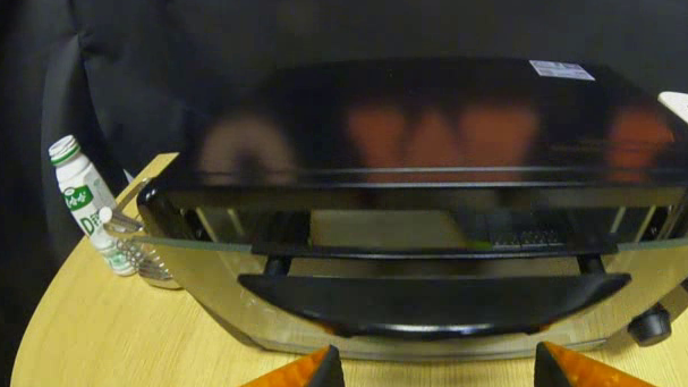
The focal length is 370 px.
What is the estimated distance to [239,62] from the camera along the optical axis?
61.2 cm

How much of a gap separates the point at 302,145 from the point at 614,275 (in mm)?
152

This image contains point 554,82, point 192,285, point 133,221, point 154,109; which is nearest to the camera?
point 192,285

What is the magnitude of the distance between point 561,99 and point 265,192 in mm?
174

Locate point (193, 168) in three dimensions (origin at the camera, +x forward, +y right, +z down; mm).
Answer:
(172, -75, -14)

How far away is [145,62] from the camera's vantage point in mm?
659

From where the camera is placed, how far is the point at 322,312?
0.138m

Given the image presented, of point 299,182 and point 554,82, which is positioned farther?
point 554,82

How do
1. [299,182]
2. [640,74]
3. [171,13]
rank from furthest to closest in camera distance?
[171,13] > [640,74] > [299,182]

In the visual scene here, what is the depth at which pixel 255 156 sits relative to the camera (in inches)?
6.71

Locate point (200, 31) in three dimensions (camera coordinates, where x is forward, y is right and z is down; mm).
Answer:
(584, -281, -331)

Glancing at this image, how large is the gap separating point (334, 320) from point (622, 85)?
26.0 centimetres

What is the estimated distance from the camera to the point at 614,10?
385 mm

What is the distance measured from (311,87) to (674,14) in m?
0.596

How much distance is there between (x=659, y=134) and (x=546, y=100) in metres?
0.070

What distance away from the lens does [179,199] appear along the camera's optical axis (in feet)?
0.535

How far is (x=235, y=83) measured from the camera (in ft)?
2.118

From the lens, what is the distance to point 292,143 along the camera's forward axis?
17.5 centimetres

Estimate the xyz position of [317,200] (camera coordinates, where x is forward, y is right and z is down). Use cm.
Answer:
(14.4, -1.0, 0.3)

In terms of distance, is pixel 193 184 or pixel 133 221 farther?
pixel 133 221

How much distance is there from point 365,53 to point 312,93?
36.7 centimetres

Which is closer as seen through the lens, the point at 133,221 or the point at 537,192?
the point at 537,192

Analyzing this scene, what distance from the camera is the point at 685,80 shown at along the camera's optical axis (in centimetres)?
40.6
